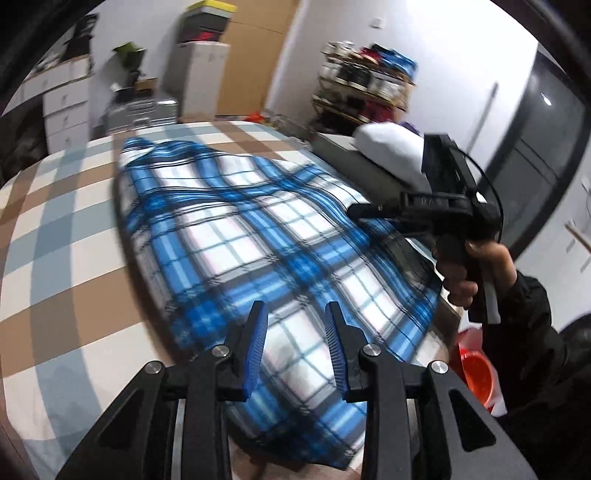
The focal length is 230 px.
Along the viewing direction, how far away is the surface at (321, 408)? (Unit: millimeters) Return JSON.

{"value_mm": 110}

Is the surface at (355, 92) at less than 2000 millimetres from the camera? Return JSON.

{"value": true}

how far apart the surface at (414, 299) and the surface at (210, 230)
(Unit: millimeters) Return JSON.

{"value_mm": 198}

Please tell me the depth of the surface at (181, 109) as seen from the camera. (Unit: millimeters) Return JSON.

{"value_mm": 1154}

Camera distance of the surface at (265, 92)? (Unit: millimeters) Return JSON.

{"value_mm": 1815}

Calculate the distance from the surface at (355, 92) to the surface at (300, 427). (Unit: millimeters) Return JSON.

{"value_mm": 1574}

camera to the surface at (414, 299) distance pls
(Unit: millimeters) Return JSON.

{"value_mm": 201}

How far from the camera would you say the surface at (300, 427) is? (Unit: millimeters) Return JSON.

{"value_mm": 99}

